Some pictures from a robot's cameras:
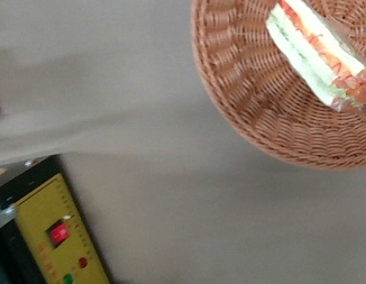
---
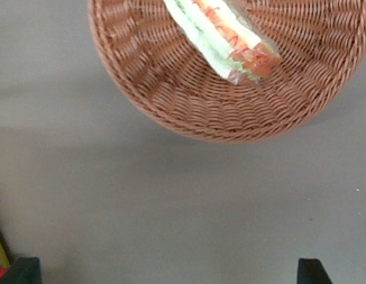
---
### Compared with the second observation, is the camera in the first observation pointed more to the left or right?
left

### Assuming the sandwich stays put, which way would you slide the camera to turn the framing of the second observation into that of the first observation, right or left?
left

